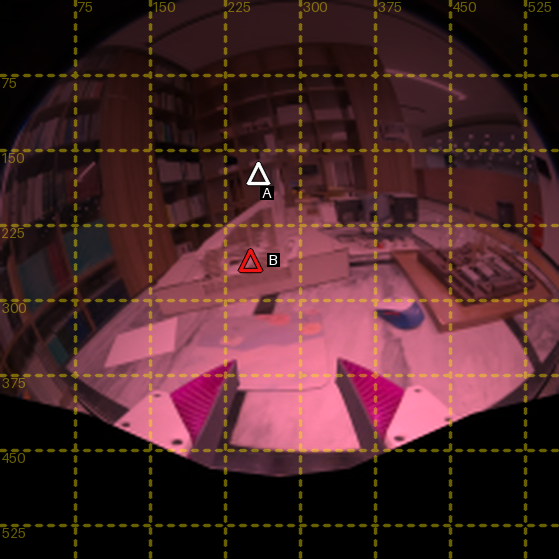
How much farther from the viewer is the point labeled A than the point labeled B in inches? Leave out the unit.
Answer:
104.6
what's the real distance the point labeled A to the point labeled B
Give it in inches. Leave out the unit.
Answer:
123.6
